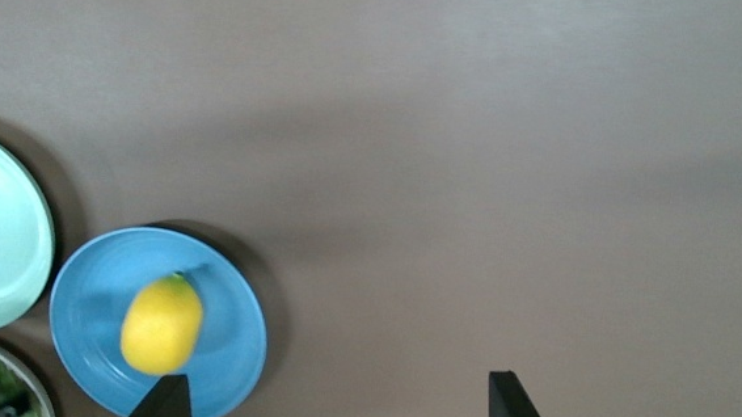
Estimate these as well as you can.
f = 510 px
The lemon is approximately 6.0 centimetres in width.
The z-distance from the camera to the blue plate @ column 98, row 283 is 45.8 centimetres.
From one end to the other, the lemon is roughly 8.5 centimetres.
Judging by eye, the lemon is 41.0 centimetres from the camera.
